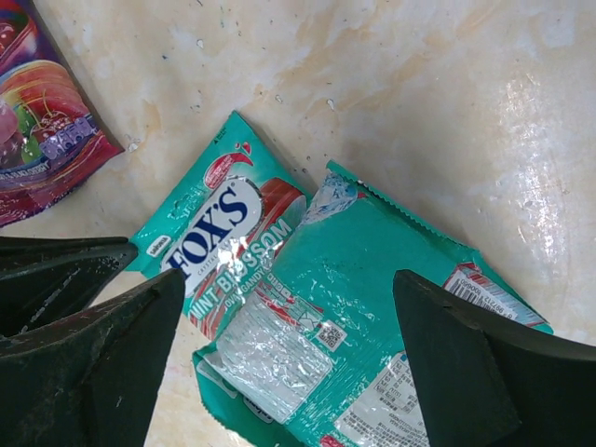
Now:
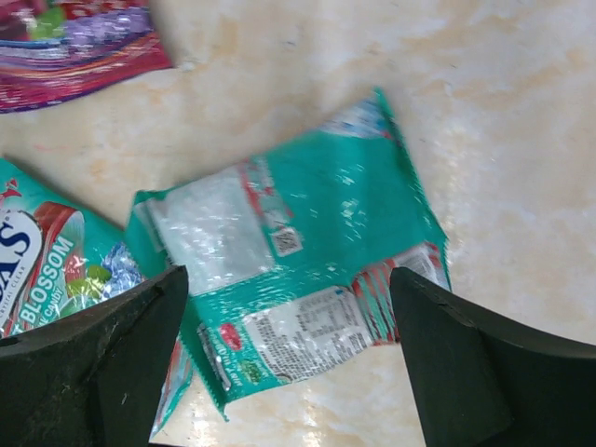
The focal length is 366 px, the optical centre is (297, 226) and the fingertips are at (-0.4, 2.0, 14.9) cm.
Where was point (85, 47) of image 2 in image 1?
[58, 157]
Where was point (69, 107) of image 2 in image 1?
[68, 199]
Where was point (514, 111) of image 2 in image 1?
[397, 105]
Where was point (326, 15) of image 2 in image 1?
[216, 75]
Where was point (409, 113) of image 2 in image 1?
[306, 135]
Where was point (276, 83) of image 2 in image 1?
[196, 140]
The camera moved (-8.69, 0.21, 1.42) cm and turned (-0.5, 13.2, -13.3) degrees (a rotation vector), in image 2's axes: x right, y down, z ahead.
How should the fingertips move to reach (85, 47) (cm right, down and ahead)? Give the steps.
In image 1: (58, 157)
Lens distortion: small
Without the rotation = (58, 157) rotated by (0.5, -13.2, 13.3) degrees = (-57, 64)
Parallax in x = -57 - 85 = -142 px
Pixels from centre = -57 - 297 = -354 px
Depth = (focal length * move right - pixels from centre * move ahead) / parallax = (366 * (-8.69) - (-354) * 1.42) / (-142) = (-3180.54 - (-502.68)) / (-142) = -2677.86 / (-142) = 18.9 cm
Right of the camera: about -11.2 cm
Down from the camera: about -9.4 cm
Offset = (right, down, depth) - fingertips = (-11.2, -9.4, 18.9) - (-0.4, 2.0, 14.9) = (-10.8, -11.4, 4.0) cm
Is that point where the fingertips would close? no
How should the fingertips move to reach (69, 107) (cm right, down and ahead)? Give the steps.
In image 1: (68, 199)
Lens distortion: small
Without the rotation = (68, 199) rotated by (0.5, -13.2, 13.3) degrees = (-55, 117)
Parallax in x = -55 - 69 = -124 px
Pixels from centre = -55 - 297 = -352 px
Depth = (focal length * move right - pixels from centre * move ahead) / parallax = (366 * (-8.69) - (-352) * 1.42) / (-124) = (-3180.54 - (-499.84)) / (-124) = -2680.7 / (-124) = 21.6 cm
Right of the camera: about -13.7 cm
Down from the camera: about -7.1 cm
Offset = (right, down, depth) - fingertips = (-13.7, -7.1, 21.6) - (-0.4, 2.0, 14.9) = (-13.3, -9.1, 6.7) cm
Is that point where the fingertips would close? no
